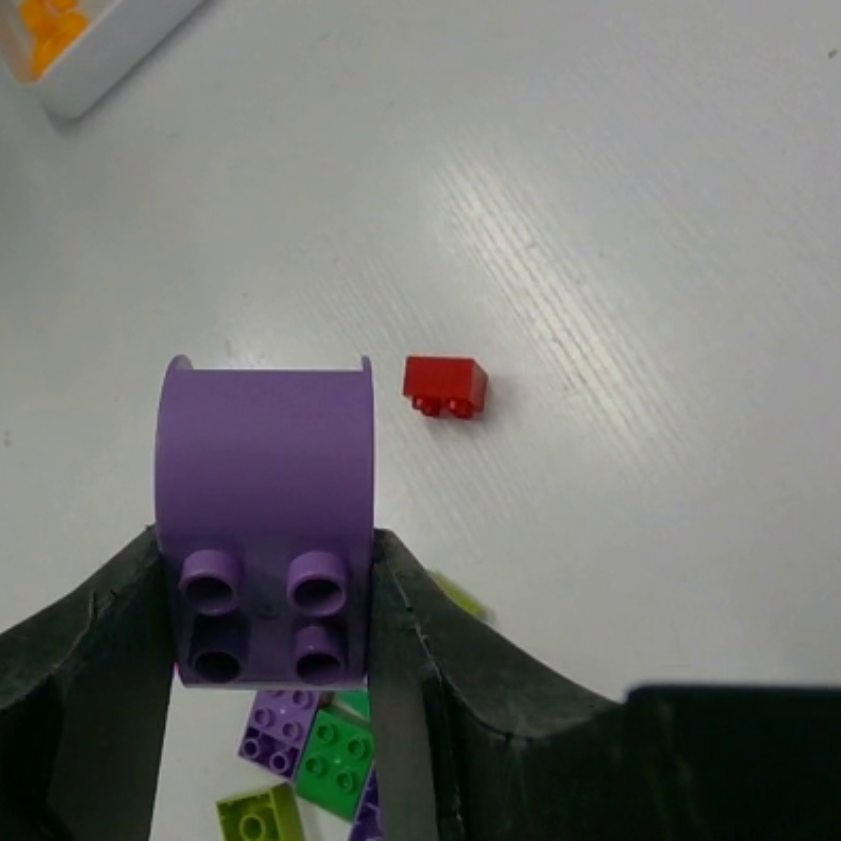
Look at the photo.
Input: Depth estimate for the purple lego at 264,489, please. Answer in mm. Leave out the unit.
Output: 120
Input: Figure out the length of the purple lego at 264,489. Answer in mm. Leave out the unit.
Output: 52
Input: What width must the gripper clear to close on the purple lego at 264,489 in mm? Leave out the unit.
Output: 31
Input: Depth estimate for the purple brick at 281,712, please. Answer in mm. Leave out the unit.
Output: 398
